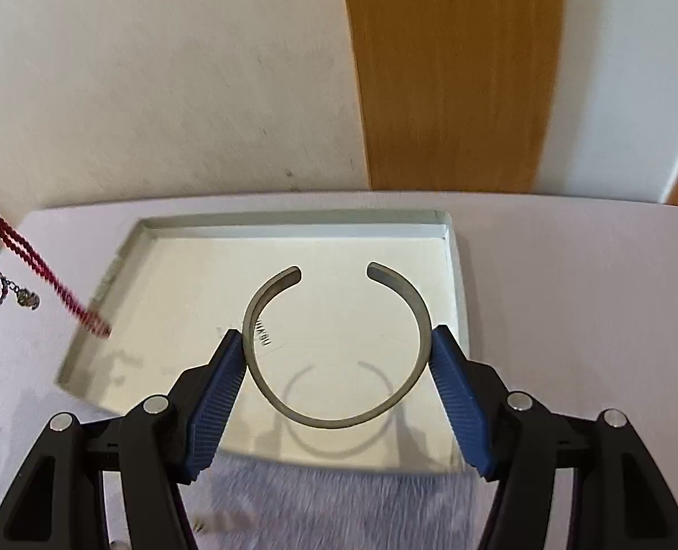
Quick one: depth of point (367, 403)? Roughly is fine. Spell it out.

two hundred two millimetres

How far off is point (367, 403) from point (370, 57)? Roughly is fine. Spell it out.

two hundred forty-one millimetres

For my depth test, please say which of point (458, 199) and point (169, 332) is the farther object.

point (458, 199)

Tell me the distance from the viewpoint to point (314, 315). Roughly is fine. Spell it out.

two hundred forty-seven millimetres

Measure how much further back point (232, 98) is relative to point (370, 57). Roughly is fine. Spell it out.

fifty-nine millimetres

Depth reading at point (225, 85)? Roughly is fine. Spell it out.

two hundred seventy-three millimetres

